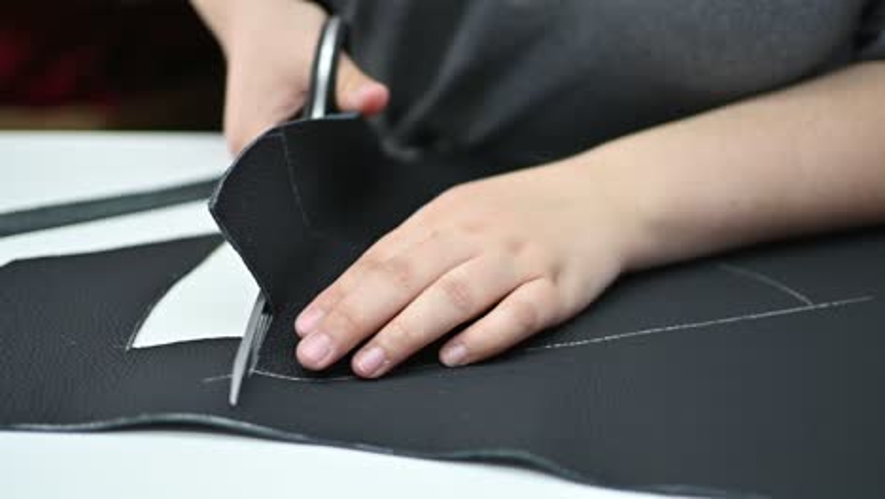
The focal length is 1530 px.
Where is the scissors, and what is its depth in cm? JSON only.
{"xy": [311, 110], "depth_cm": 69.1}
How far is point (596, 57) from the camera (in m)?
0.685
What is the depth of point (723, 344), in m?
0.557
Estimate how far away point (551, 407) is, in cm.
51.6
